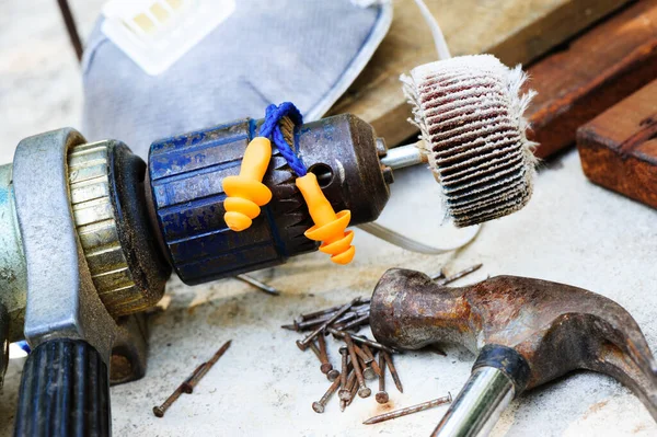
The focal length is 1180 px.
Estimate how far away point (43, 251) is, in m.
0.34
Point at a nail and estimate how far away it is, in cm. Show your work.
Location: (410, 410)
Opposite edges: (364, 423), (451, 399)
Apparent size = √((451 - 364)² + (423 - 399)²) = 90 px
True size ≈ 2.6 cm
Distance from the camera = focal length · true size / apparent size = 1180 · 2.6 / 90 = 34.1 cm
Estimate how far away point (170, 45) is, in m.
0.41
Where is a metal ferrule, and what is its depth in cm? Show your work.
Location: (99, 227)
Opposite edges: (81, 146), (118, 312)
Apparent size = √((118 - 81)² + (312 - 146)²) = 170 px
True size ≈ 5.0 cm
Distance from the camera = focal length · true size / apparent size = 1180 · 5.0 / 170 = 34.7 cm
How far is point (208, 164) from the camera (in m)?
0.34
